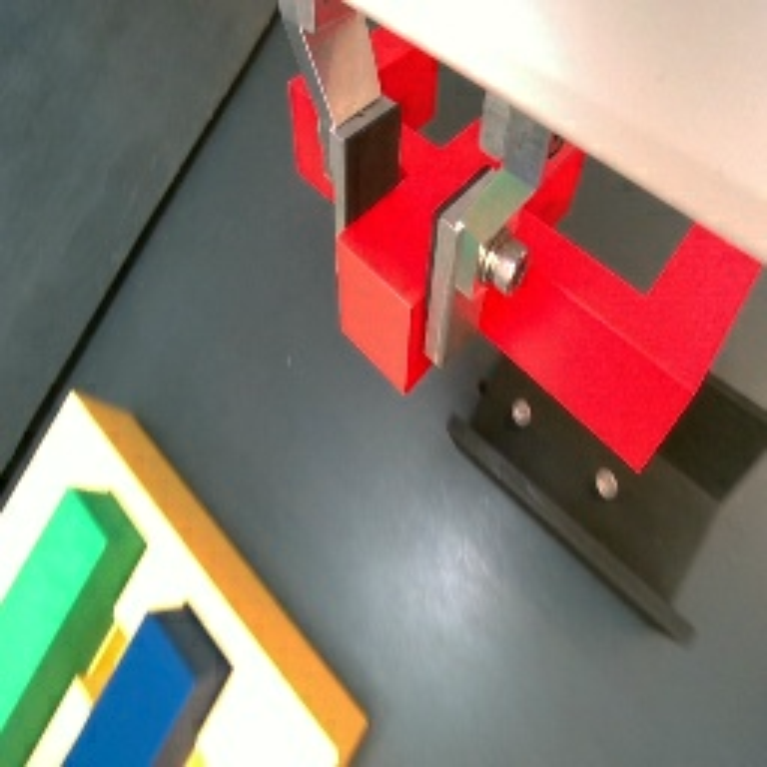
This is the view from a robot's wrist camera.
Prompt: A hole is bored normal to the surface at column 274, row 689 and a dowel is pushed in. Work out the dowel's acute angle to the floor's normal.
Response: 3 degrees

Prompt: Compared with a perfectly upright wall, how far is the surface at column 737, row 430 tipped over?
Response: 39 degrees

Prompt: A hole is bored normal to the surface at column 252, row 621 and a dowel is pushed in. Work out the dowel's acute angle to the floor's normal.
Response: 90 degrees

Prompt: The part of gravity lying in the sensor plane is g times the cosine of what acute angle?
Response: 69 degrees

